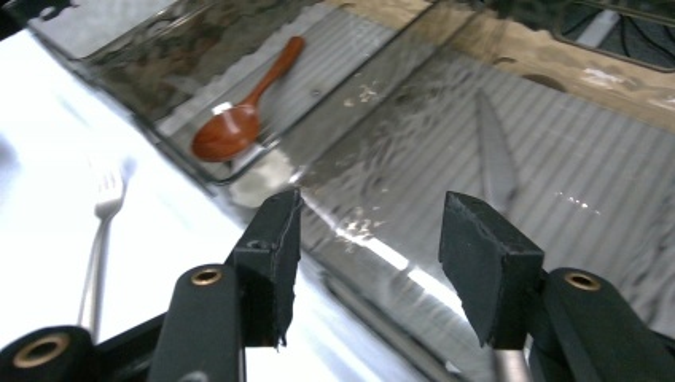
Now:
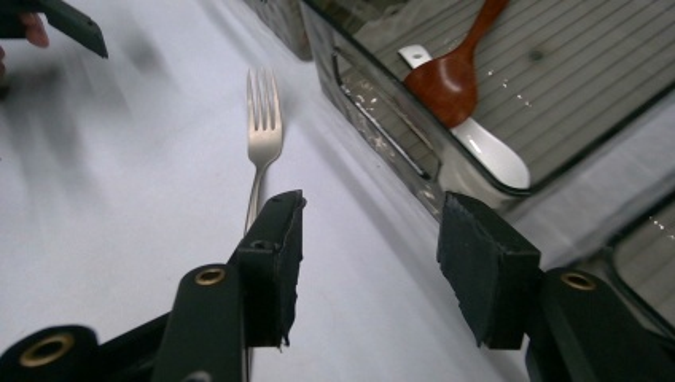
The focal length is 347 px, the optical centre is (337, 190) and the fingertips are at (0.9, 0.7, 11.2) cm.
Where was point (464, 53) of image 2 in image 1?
[250, 101]
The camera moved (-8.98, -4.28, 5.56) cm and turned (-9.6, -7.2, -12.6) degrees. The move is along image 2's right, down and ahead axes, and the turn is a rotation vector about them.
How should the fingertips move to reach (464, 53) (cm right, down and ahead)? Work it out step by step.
Same point in image 1: (250, 101)
Lens distortion: small
Corrected for the turn = (250, 101) rotated by (9.6, 7.2, 12.6) degrees = (320, 25)
Disparity in x = 320 − 464 = -144 px
Pixels from centre = 320 − 337 = -17 px
Depth = (focal length × move right − pixels from centre × move ahead) ÷ disparity = (347 × (-8.98) − (-17) × 5.56) ÷ (-144) = (-3116.06 − (-94.52)) ÷ (-144) = -3021.54 ÷ (-144) = 21.0 cm
Right of the camera = (x − centre x) × depth ÷ focal length = (464 − 337) × 21.0 ÷ 347 = 7.7 cm
Down from the camera = (y − centre y) × depth ÷ focal length = (53 − 190) × 21.0 ÷ 347 = -8.3 cm
Offset = (right, down, depth) − fingertips = (7.7, -8.3, 21.0) − (0.9, 0.7, 11.2) = (6.8, -9.0, 9.8) cm
Between the fingers? no
